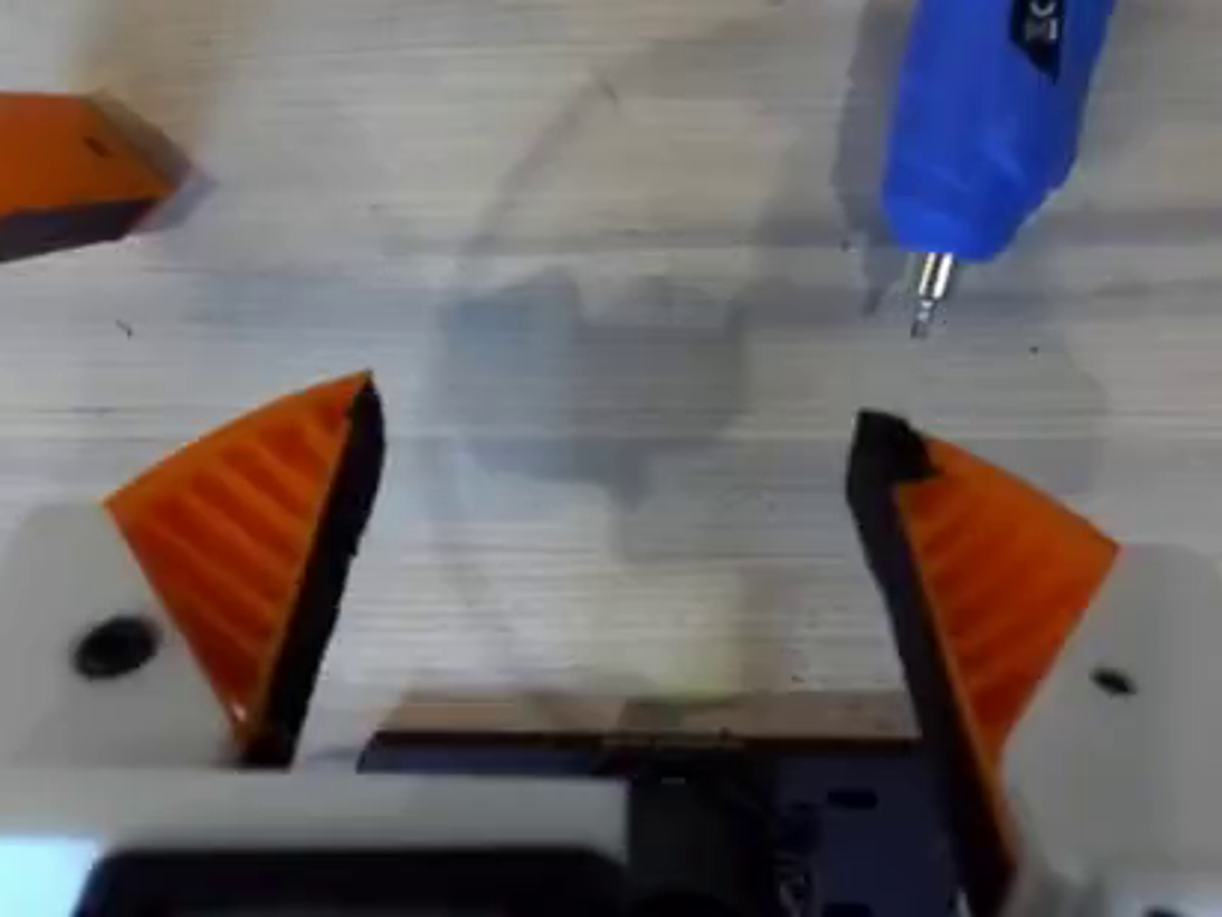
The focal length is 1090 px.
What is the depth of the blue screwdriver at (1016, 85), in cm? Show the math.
Actual size ≈ 4.4 cm
Endpoints: (902, 61), (1084, 100)
Size in pixels = sqrt((1084 - 902)^2 + (100 - 61)^2) = 186 px
Depth = focal length * actual size / size in pixels = 1090 * 4.4 / 186 = 25.8 cm
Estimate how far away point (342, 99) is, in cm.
31.0
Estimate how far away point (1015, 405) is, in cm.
31.8
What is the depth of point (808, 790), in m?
0.334
